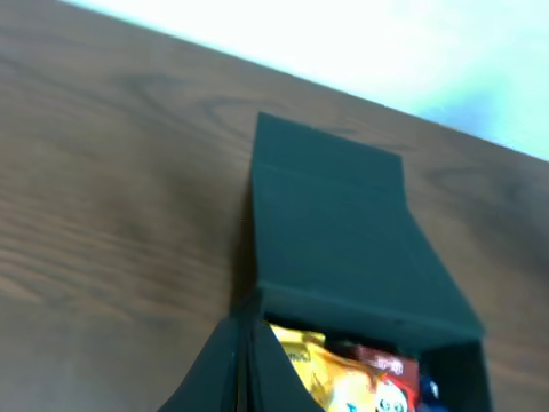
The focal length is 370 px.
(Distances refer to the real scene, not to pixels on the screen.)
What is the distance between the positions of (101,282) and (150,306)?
0.046 meters

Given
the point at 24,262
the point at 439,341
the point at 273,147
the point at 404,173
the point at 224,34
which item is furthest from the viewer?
the point at 404,173

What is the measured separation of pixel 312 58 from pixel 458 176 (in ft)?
0.847

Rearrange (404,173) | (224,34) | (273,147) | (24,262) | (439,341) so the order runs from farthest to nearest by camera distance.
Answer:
(404,173), (224,34), (273,147), (439,341), (24,262)

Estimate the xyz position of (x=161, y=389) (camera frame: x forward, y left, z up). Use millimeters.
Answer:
(282, 88, -144)

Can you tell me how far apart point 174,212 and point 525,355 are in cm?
41.7

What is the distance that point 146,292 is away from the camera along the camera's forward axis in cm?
31.0

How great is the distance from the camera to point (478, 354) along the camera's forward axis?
31.2 centimetres

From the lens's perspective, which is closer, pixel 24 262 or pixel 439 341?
pixel 24 262

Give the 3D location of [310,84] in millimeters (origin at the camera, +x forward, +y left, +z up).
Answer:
(514, -48, 166)

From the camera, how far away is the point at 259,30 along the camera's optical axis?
0.460m

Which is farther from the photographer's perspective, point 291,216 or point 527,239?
point 527,239

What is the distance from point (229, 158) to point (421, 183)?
26.1cm

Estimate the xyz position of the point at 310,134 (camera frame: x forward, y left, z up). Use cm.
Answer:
(46.7, -4.3, 8.9)

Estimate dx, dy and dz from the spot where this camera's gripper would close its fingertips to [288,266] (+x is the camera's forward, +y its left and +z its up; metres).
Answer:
(0.197, -0.020, -0.013)

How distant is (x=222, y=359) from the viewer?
0.228 ft

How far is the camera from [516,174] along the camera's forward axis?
1.941 feet

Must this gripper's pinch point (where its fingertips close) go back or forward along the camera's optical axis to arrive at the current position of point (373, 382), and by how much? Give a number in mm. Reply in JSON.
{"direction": "forward", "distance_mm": 191}

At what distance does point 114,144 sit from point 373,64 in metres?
0.342

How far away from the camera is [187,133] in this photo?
0.401m

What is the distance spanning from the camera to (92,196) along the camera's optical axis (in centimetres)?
32.9

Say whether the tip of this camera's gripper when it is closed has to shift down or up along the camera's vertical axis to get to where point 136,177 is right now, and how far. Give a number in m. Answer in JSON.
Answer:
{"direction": "up", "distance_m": 0.061}

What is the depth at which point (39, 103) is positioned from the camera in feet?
1.148

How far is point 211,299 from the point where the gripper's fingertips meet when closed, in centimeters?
24.4

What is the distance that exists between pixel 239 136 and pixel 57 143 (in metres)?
0.190

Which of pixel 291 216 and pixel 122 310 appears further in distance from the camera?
pixel 291 216

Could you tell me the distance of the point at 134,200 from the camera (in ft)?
1.124
